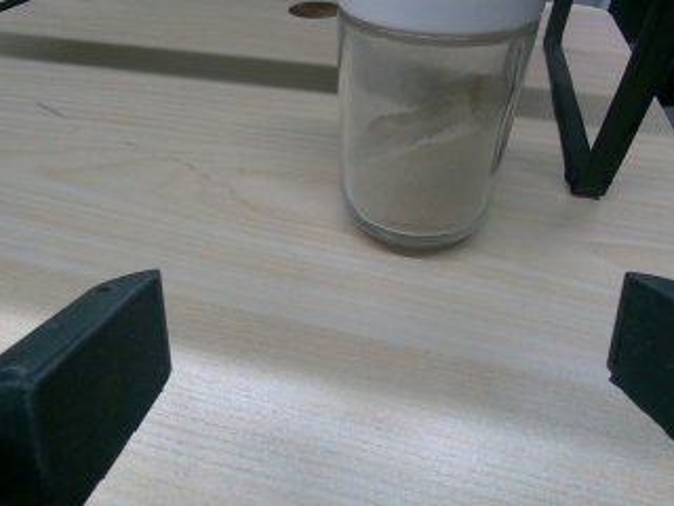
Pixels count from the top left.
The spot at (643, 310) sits 0.085 m from the camera.
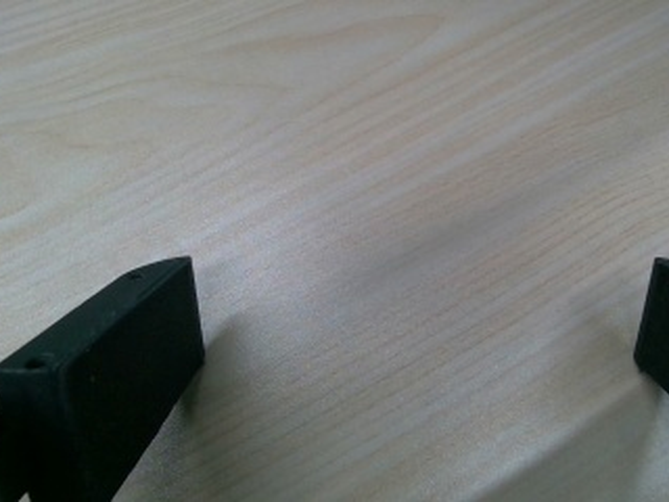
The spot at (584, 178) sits 0.147 m from the camera.
